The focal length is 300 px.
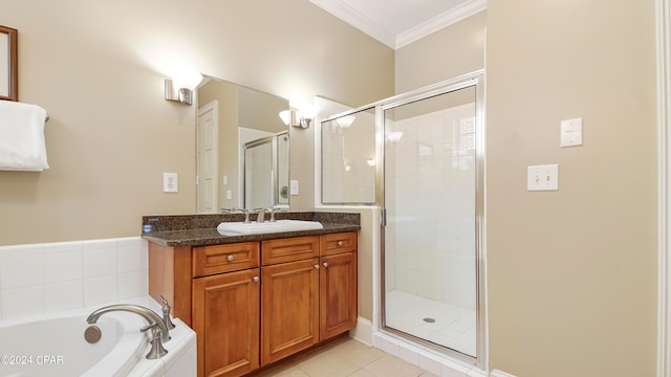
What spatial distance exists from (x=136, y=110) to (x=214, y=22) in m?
0.83

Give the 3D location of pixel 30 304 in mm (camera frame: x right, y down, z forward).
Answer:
(-1446, 550, 1438)

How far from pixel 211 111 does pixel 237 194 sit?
598mm

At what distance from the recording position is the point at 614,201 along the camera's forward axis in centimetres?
128

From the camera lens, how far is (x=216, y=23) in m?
2.10

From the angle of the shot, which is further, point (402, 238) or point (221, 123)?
point (402, 238)

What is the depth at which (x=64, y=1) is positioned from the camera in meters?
1.56

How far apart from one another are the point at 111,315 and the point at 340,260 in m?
1.34

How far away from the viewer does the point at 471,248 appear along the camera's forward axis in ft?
7.80

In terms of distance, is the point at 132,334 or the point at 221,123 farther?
the point at 221,123

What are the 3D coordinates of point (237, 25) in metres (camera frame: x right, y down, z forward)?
(-0.72, -1.19, 2.21)

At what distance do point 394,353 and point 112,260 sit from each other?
6.05 feet

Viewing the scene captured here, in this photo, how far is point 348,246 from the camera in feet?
7.49

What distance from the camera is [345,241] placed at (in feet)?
7.41

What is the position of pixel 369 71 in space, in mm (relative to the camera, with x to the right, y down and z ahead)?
(361, -1238, 3207)

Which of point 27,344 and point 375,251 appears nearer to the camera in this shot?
point 27,344

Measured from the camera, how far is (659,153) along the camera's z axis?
3.82 feet

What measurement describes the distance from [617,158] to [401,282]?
176 centimetres

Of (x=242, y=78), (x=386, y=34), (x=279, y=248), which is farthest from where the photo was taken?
(x=386, y=34)

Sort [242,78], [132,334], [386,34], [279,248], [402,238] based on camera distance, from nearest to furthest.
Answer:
[132,334]
[279,248]
[242,78]
[402,238]
[386,34]

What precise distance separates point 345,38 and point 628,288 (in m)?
2.78

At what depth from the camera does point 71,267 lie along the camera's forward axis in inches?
60.8

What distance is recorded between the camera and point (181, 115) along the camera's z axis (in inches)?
75.9
